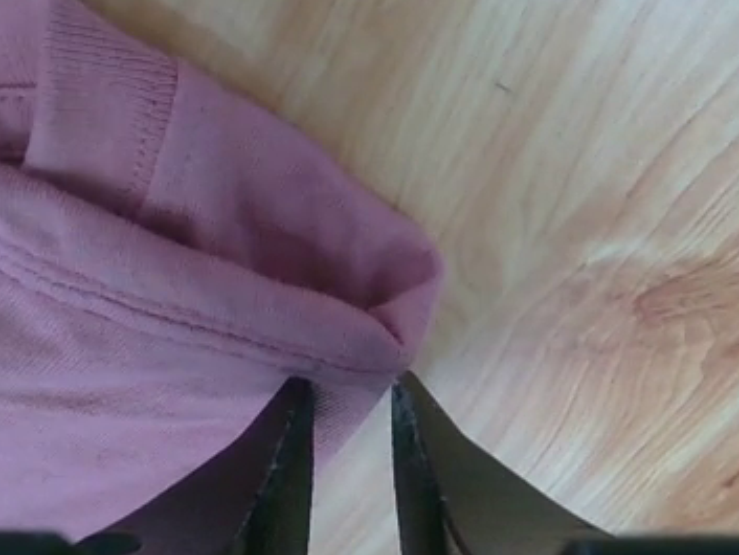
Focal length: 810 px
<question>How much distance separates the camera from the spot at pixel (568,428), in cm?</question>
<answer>15.6</answer>
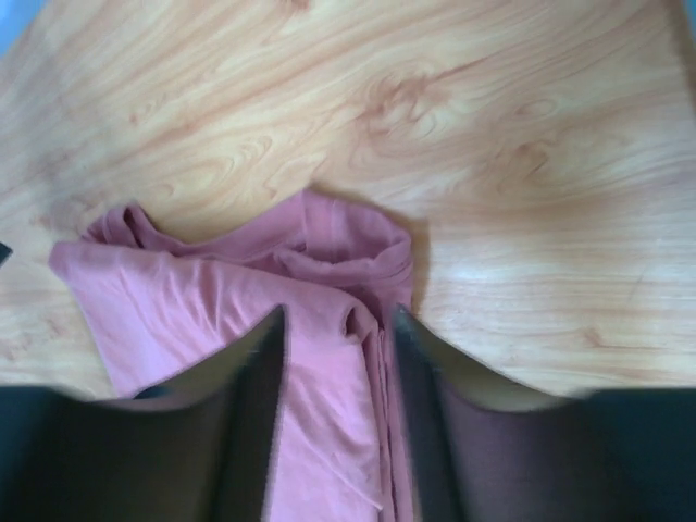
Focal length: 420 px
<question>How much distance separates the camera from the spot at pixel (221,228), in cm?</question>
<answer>26.5</answer>
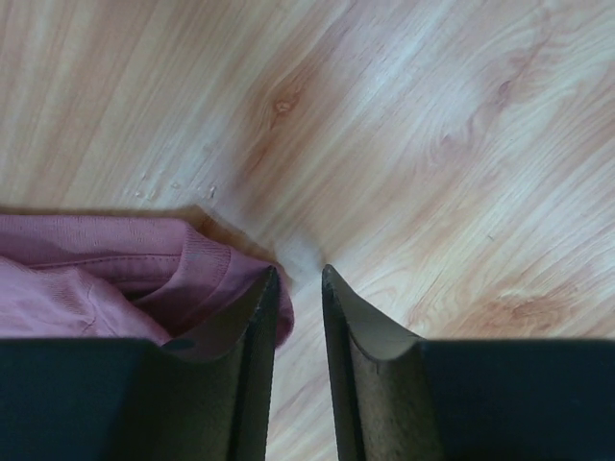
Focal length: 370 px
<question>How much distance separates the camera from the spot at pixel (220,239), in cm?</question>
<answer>14.2</answer>
